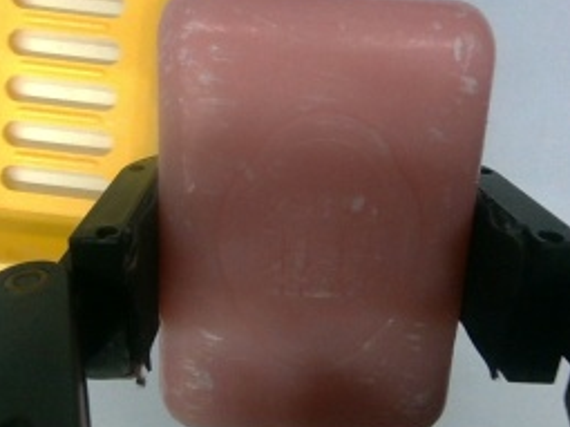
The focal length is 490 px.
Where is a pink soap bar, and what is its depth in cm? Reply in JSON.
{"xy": [325, 86], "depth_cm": 6.4}
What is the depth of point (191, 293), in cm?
7.4
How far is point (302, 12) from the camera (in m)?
0.064
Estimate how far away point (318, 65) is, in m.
0.063
